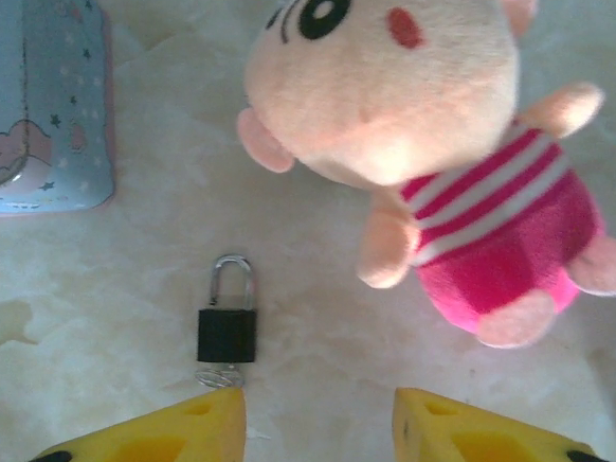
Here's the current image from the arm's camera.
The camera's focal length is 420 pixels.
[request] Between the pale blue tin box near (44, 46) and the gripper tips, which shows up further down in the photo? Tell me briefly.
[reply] In the photo, the gripper tips appear further down.
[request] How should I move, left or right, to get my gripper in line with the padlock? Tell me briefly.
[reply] Left, no doubt.
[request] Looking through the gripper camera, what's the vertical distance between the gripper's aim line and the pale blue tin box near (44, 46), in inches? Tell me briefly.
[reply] Shift 3.0 inches up to line up.
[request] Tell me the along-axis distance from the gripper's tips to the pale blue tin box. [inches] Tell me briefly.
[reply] 5.6 inches or so.
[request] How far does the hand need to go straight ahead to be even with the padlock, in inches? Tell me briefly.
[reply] 4.5 inches or so.
